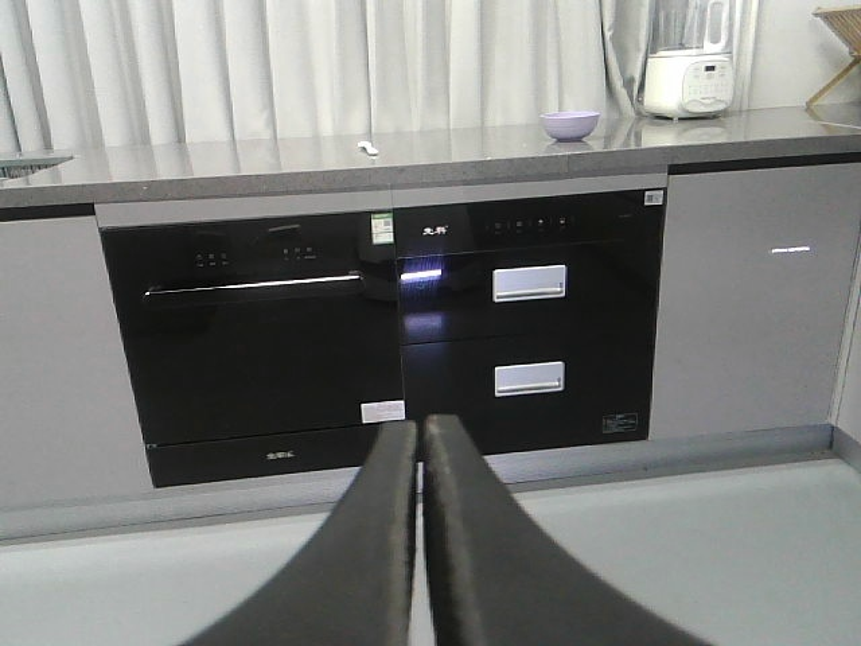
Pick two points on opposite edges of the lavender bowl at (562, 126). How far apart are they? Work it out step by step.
Physical size ≈ 11.8 cm
Edges: (544, 126), (595, 126)
Apparent size = 595 - 544 = 51 px
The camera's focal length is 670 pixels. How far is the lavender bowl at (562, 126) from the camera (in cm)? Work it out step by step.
Distance from the camera = focal length × physical size / apparent size = 670 × 11.8 / 51 = 155.0 cm
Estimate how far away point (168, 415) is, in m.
1.459
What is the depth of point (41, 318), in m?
1.351
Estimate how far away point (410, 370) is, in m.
1.501
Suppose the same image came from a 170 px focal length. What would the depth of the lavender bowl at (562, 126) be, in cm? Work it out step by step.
Distance from the camera = focal length × physical size / apparent size = 170 × 11.8 / 51 = 39.3 cm
